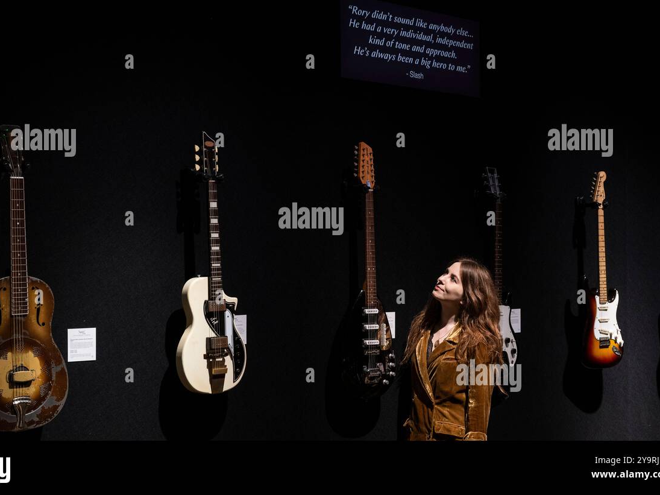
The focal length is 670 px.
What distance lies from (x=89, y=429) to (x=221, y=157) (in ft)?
4.64

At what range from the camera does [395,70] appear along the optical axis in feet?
12.4

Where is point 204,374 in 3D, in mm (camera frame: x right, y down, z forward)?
(-562, 565, 2979)

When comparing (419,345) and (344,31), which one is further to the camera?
(344,31)

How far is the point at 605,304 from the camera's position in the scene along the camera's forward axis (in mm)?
4034

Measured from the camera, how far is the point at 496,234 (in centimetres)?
384

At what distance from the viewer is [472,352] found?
111 inches

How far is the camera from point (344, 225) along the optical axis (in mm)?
3582

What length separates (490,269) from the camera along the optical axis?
393 centimetres

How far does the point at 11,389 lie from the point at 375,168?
2.11 m

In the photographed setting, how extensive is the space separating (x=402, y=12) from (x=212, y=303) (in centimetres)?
202

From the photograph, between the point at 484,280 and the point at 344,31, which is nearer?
the point at 484,280

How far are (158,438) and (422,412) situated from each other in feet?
4.01

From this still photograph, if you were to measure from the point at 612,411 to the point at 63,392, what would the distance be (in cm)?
337

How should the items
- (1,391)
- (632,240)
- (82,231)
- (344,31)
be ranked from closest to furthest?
(1,391) → (82,231) → (344,31) → (632,240)

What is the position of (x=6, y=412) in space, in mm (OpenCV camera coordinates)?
(-1233, 628, 2529)

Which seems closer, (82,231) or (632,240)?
(82,231)

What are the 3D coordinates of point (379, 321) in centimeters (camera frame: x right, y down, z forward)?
(25, 37, 340)

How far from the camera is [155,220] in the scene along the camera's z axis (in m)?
3.14

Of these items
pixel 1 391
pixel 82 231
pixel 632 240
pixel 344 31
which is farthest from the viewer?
pixel 632 240

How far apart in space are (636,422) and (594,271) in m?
1.05

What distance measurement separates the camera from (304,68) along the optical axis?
3.53m

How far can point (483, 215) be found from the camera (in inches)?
158
